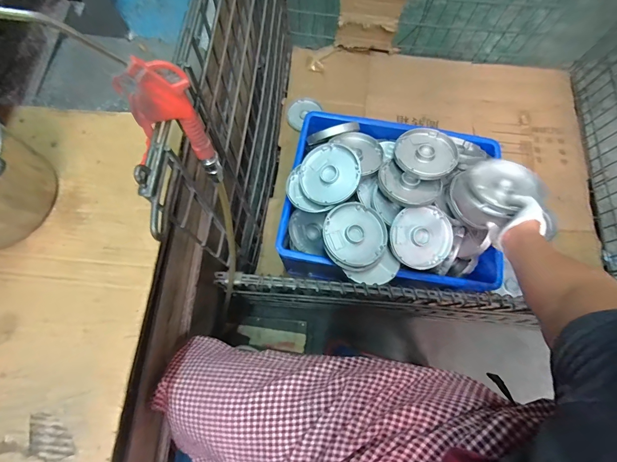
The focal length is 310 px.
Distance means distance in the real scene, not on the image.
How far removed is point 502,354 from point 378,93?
1022 mm

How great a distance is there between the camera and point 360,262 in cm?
66.7

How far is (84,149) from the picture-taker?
390 mm

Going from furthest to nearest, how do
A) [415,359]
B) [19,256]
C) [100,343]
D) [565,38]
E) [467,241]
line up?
1. [565,38]
2. [415,359]
3. [467,241]
4. [19,256]
5. [100,343]

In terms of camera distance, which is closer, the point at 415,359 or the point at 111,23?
the point at 111,23

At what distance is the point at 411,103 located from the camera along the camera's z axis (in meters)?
1.196

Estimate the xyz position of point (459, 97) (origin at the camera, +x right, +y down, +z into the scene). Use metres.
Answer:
(0.567, -0.500, 1.176)

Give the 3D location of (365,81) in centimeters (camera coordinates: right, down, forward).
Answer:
(21.9, -57.8, 121.4)

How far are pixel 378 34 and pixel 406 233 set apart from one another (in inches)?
33.39

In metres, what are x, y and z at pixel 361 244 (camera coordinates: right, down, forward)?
(0.116, 0.029, 0.686)

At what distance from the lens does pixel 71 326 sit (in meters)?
0.325

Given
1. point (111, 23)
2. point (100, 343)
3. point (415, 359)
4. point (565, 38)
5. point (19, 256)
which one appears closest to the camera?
point (100, 343)

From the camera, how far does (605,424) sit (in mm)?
156

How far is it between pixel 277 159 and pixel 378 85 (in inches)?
19.43

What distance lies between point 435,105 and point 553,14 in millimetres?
497

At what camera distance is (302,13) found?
1120 mm

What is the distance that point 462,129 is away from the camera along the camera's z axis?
1.170 m

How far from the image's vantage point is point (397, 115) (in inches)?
47.45

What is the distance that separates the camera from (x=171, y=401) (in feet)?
1.434

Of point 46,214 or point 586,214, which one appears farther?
point 586,214

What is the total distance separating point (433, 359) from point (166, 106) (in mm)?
1088

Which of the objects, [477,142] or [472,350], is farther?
[472,350]

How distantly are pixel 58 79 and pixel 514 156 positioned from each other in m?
1.331
